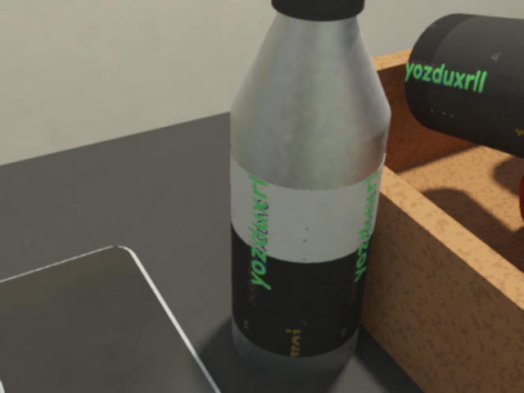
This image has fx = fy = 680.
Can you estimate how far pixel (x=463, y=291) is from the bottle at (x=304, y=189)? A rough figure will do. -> The distance is about 7 cm.
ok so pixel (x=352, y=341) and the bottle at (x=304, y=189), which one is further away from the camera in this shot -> Pixel (x=352, y=341) sits farther back.
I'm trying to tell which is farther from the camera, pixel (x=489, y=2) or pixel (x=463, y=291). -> It's pixel (x=489, y=2).
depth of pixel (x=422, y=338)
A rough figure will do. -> Close to 27 cm.
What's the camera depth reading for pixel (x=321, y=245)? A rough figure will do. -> It's 24 cm away.
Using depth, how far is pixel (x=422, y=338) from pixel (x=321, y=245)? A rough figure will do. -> About 7 cm.
